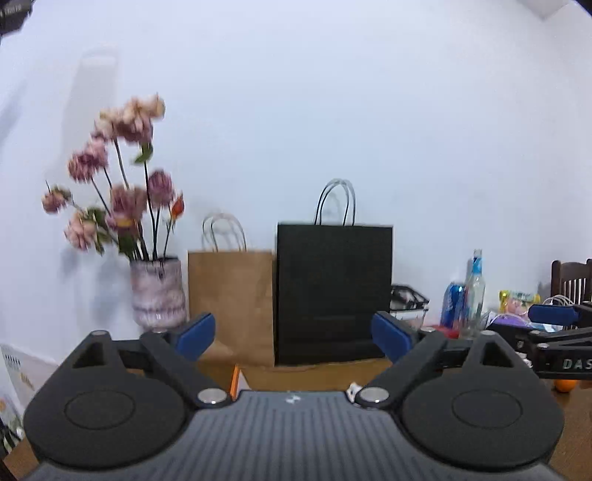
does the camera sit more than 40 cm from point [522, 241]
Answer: Yes.
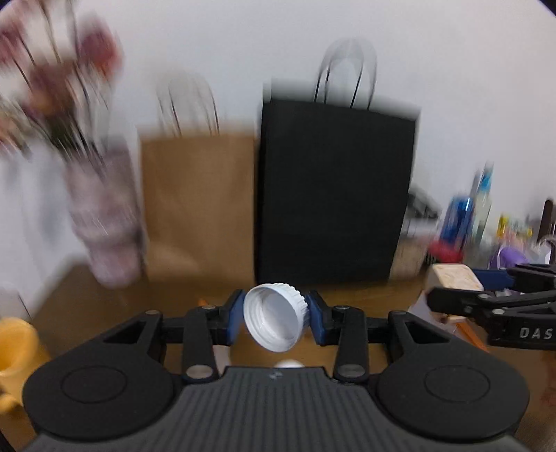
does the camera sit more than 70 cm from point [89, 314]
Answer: No.
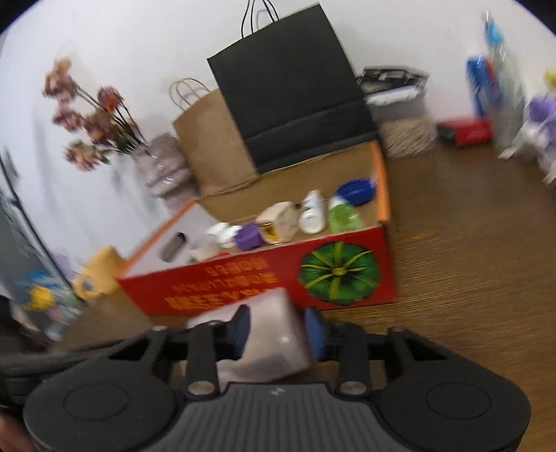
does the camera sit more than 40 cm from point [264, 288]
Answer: No.
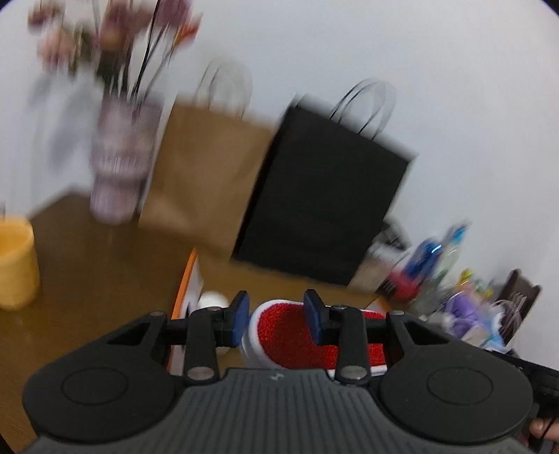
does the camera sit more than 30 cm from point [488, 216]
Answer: Yes.
